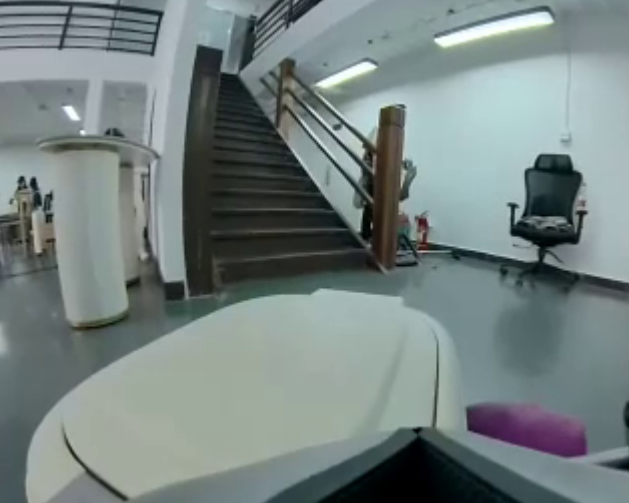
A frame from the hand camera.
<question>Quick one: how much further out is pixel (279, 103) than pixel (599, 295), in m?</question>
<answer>~2.27 m</answer>
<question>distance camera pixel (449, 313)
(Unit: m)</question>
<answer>~1.36 m</answer>
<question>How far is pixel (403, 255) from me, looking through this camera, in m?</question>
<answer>~2.79 m</answer>
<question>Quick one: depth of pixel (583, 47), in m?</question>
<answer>~1.72 m</answer>
